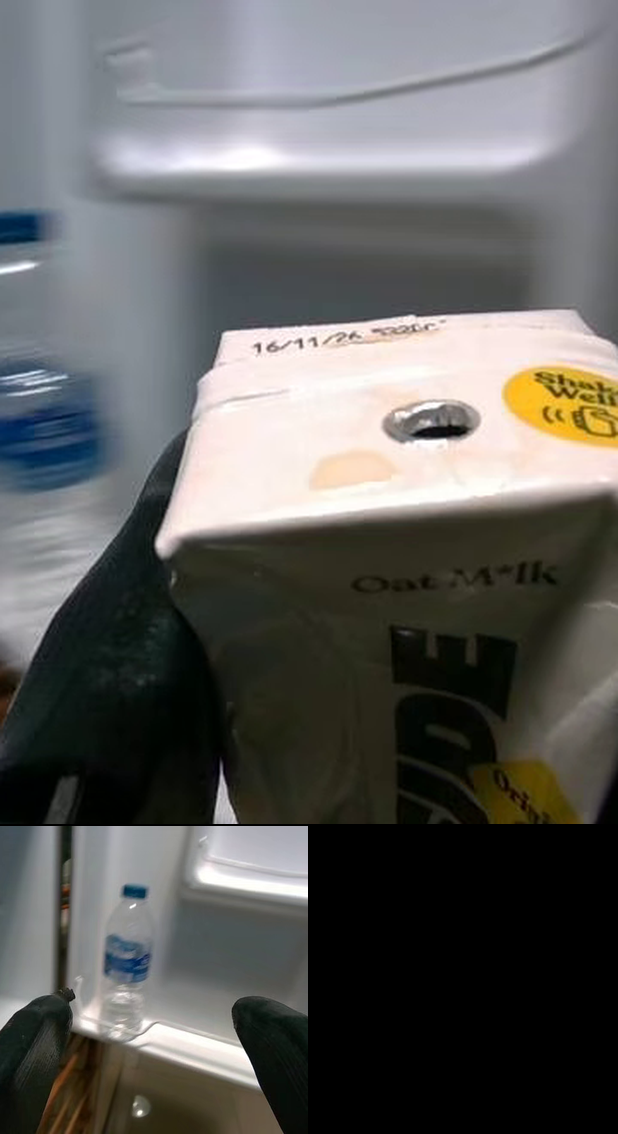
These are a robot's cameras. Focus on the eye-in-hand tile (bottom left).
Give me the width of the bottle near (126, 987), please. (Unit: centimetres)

It measures about 6.4 cm.

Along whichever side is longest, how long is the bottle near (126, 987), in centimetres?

It measures roughly 22.3 cm.

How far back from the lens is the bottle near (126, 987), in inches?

It's about 14.6 in away.

